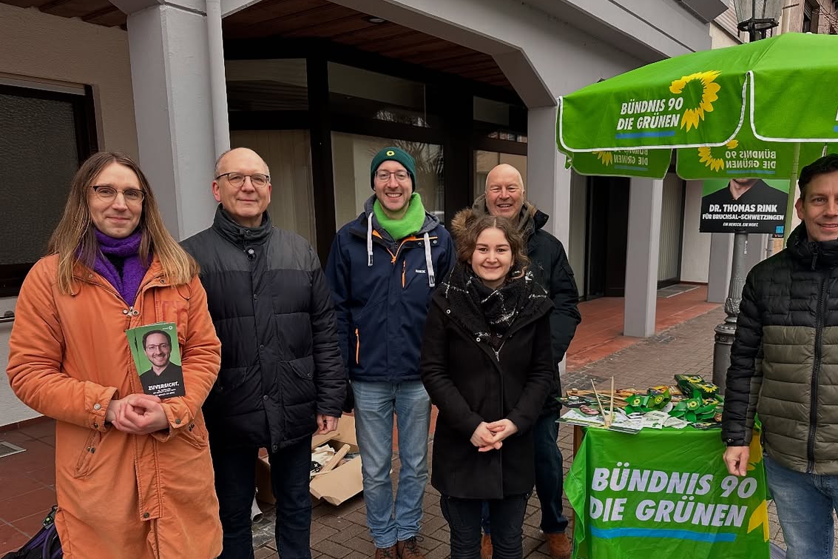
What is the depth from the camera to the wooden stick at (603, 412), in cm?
284.6
